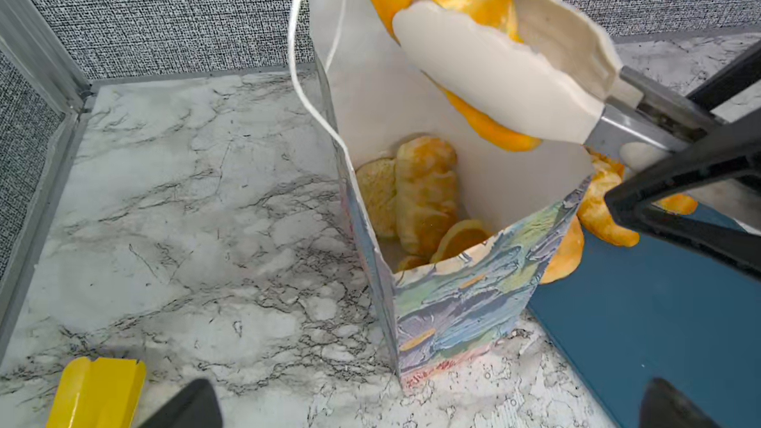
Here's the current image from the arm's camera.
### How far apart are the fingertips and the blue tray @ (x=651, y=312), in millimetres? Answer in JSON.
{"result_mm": 432}

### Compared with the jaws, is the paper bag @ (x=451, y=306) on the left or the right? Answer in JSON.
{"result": "right"}

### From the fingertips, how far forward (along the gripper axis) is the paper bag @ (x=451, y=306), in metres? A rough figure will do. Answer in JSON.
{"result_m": 0.14}

